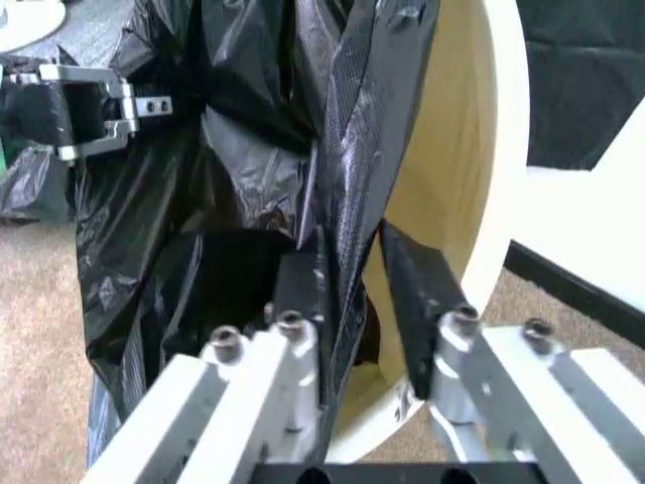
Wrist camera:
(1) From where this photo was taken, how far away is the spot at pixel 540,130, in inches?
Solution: 14.4 in.
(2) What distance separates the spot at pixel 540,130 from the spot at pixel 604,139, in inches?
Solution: 2.7 in.
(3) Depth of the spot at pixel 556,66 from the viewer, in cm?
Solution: 32.0 cm.
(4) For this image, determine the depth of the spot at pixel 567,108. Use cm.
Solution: 34.4 cm.
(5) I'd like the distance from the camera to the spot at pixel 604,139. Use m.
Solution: 0.358 m.
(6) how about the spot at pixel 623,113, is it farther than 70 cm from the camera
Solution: Nope.
